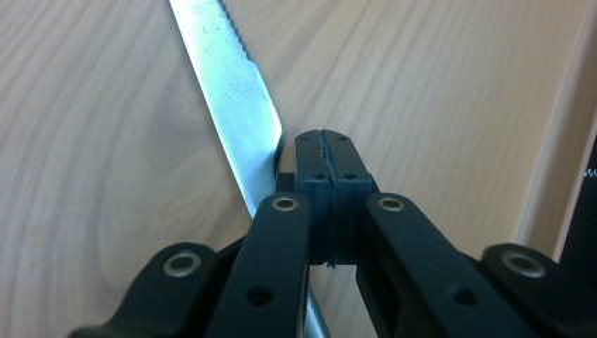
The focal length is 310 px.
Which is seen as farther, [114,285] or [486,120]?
[486,120]

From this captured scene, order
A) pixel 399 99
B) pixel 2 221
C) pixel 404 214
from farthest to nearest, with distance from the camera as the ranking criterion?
1. pixel 399 99
2. pixel 2 221
3. pixel 404 214

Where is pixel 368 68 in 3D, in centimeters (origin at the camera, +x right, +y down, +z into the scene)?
(2.7, -3.9, 11.9)

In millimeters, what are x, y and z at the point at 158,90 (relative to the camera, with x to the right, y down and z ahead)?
(-47, -26, 102)

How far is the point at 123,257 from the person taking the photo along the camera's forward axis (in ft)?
0.32

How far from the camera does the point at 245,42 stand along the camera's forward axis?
11.0 centimetres

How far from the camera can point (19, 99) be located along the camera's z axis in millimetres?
94

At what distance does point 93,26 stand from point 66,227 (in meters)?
0.07

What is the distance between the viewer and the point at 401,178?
0.390 feet

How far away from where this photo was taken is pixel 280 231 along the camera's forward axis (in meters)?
0.07

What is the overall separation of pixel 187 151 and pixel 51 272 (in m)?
0.06

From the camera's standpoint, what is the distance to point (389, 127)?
11.9 centimetres

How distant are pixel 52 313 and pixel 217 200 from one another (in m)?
0.06

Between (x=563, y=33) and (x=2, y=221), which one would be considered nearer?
(x=2, y=221)

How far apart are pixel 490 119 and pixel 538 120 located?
2.5 centimetres

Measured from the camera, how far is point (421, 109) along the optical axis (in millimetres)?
123

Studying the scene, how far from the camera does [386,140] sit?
11.8 centimetres

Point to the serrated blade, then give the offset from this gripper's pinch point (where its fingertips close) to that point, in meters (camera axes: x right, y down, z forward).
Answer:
(233, 90), offset (-0.033, -0.029, -0.005)
